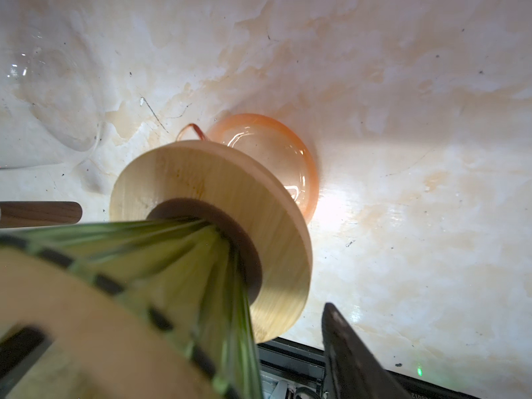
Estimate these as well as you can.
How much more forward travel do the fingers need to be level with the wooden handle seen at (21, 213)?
3.9 inches
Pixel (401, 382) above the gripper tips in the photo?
no
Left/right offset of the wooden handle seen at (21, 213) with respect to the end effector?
7.9 inches left
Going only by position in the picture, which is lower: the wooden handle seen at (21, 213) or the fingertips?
the fingertips
